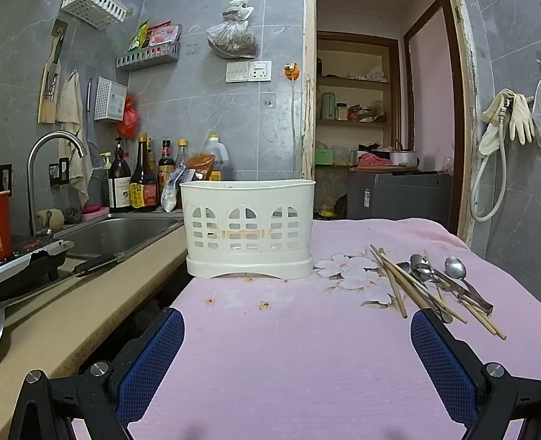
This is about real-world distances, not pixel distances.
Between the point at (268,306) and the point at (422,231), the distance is 16.3 inches.
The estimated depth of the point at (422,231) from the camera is 20.6 inches.
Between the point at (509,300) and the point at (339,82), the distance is 87.4 inches.
